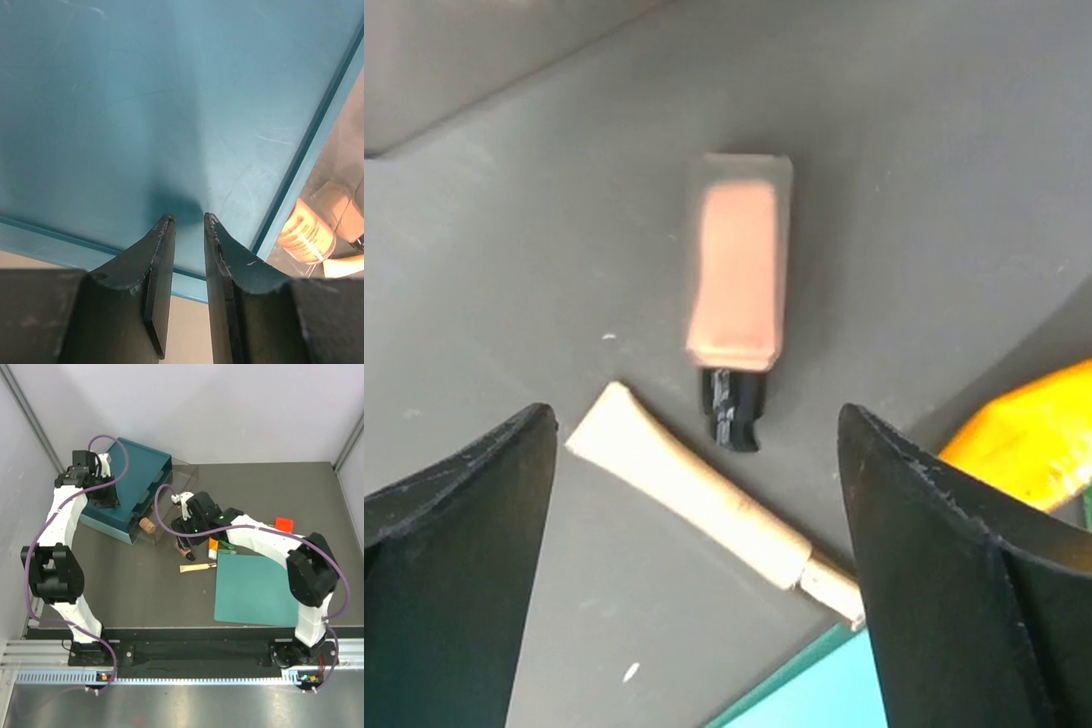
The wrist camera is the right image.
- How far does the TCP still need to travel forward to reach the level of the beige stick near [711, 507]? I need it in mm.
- 24mm
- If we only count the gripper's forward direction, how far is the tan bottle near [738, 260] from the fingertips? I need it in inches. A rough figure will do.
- 3in
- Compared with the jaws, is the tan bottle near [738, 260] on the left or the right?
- right
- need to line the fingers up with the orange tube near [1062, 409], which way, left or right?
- right
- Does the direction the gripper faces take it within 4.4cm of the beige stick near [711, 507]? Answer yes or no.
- no
